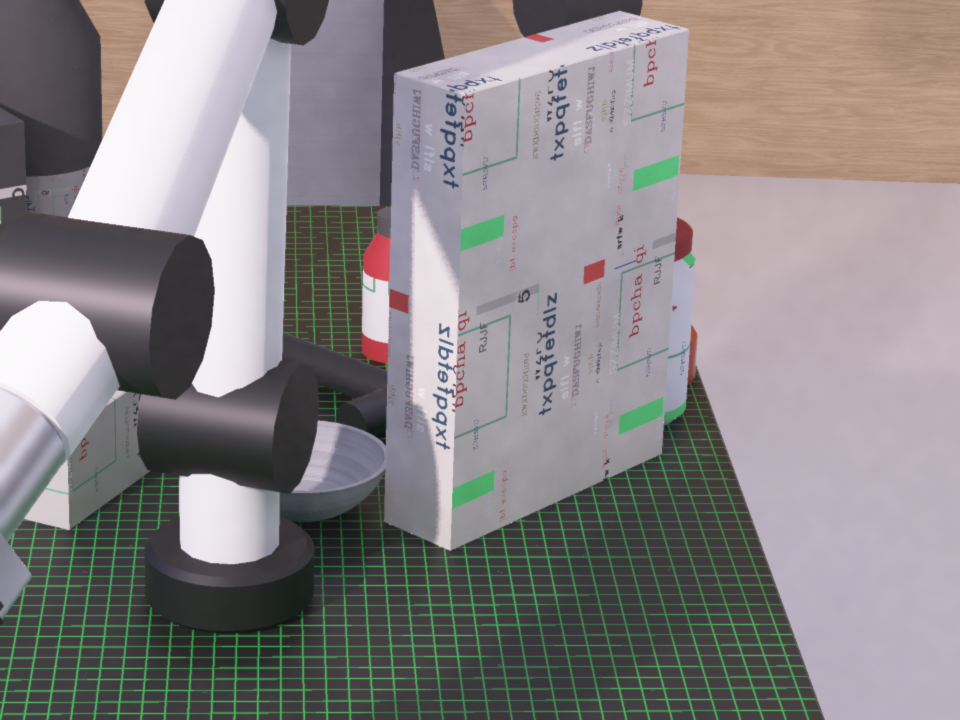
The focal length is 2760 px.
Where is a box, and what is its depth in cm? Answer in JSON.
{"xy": [530, 271], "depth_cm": 160.1}
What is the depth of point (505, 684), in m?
1.475
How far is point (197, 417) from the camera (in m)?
1.481
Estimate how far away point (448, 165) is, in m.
1.535
